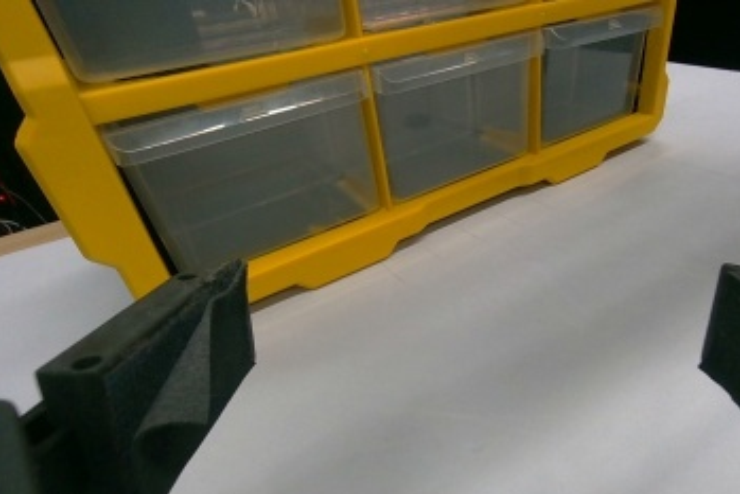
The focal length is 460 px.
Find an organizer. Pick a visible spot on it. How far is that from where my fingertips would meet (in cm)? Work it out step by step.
Where the fingertips would meet: at (470, 285), depth ≈ 11.4 cm
Organizer: at (285, 155), depth ≈ 22.8 cm
Ahead = object depth − fingertip depth = 22.8 − 11.4 = 11.4 cm
Right of the fingertips ≈ -8.2 cm
Down from the fingertips ≈ -5.7 cm
Distance = √(ahead² + right² + down²) = √(11.4² + (-8.2)² + (-5.7)²) = 15.2 cm
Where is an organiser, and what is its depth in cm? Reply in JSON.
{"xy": [450, 92], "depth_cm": 26.8}
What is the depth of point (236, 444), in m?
0.18
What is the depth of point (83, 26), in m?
0.17
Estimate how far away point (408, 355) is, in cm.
21.0
